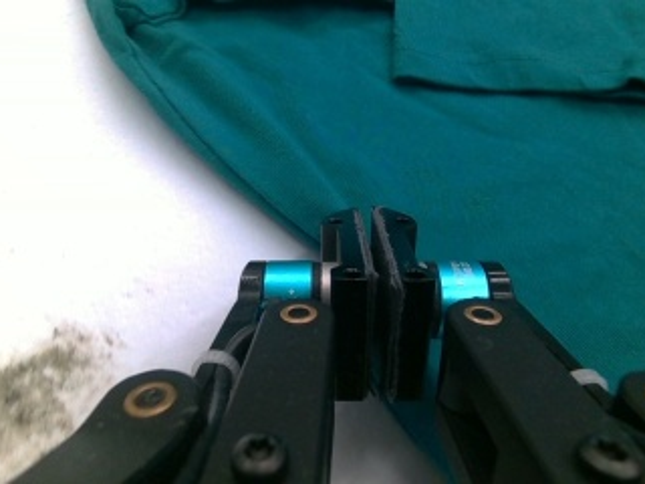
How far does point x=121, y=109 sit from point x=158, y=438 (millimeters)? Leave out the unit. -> 124
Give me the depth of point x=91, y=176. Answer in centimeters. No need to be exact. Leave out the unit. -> 13
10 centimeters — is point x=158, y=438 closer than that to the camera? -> Yes
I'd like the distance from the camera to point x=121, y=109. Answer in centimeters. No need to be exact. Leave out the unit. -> 15
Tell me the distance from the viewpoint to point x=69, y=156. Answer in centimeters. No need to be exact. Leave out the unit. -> 13
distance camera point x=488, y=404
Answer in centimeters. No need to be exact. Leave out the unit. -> 6
